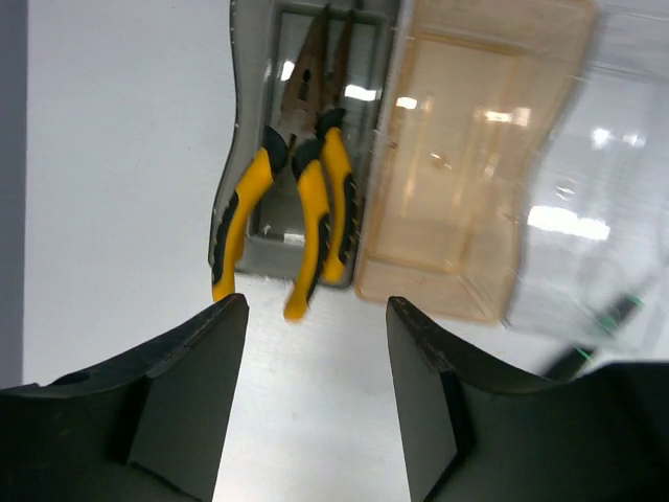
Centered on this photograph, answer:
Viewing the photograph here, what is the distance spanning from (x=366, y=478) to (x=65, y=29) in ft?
1.264

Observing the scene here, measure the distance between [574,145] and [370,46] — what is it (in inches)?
5.58

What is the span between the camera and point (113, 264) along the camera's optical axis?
29.7cm

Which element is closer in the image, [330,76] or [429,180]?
[330,76]

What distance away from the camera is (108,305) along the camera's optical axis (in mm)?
305

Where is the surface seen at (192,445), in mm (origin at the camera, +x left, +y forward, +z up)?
(32, 94, -43)

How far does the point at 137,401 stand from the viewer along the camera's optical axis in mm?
68

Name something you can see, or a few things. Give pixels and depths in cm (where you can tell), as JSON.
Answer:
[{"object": "amber bin", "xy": [470, 157], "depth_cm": 26.1}, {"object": "smoky grey bin", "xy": [240, 126], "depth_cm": 22.3}, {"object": "clear bin", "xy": [612, 219]}]

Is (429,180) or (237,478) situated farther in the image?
(237,478)

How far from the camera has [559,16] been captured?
18.2 cm

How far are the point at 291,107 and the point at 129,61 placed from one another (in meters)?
0.129

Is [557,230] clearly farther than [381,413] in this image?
No

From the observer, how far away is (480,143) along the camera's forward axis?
0.848 feet

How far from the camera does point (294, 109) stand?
8.55 inches

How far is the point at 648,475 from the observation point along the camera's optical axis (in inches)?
1.26

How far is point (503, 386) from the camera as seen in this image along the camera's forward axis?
0.068 m

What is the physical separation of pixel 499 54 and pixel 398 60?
8.8 centimetres

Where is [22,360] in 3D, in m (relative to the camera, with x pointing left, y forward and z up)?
(0.247, 0.323, -0.082)
